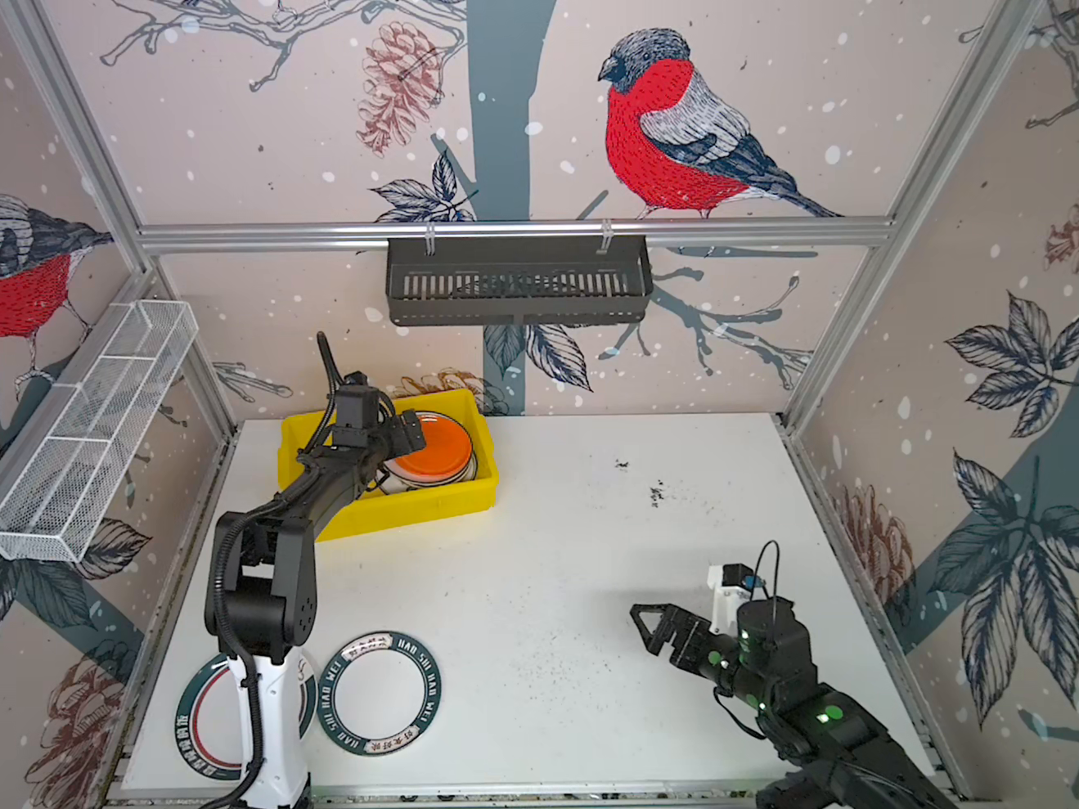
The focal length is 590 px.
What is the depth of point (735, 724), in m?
0.69
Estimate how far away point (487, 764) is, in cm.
81.9
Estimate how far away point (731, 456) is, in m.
1.20
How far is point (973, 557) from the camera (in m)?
0.81
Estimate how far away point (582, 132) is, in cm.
88.9
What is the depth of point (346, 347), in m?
1.16
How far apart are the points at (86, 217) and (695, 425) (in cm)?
114.1
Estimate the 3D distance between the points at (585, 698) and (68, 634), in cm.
73.1
